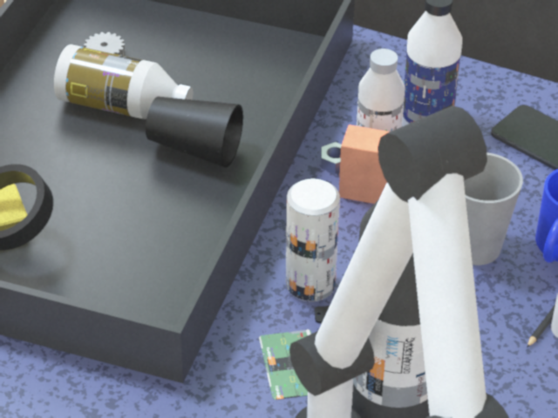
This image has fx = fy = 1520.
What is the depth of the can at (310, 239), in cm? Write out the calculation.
Actual size ≈ 5.2 cm
Edge pixels: (286, 239), (336, 240)
Size in the image = √((336 − 286)² + (240 − 239)²) = 50 px
Distance = focal length × actual size ÷ size in the image = 1520 × 5.2 ÷ 50 = 158.1 cm
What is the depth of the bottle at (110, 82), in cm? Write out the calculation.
Actual size ≈ 15.9 cm
Edge pixels: (56, 70), (186, 99)
Size in the image = √((186 − 56)² + (99 − 70)²) = 133 px
Distance = focal length × actual size ÷ size in the image = 1520 × 15.9 ÷ 133 = 181.7 cm
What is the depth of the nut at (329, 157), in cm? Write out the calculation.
Actual size ≈ 3.4 cm
Edge pixels: (329, 171), (331, 143)
Size in the image = √((331 − 329)² + (171 − 143)²) = 28 px
Distance = focal length × actual size ÷ size in the image = 1520 × 3.4 ÷ 28 = 184.6 cm
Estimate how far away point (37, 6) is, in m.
1.94
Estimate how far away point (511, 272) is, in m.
1.64
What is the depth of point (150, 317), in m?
1.58
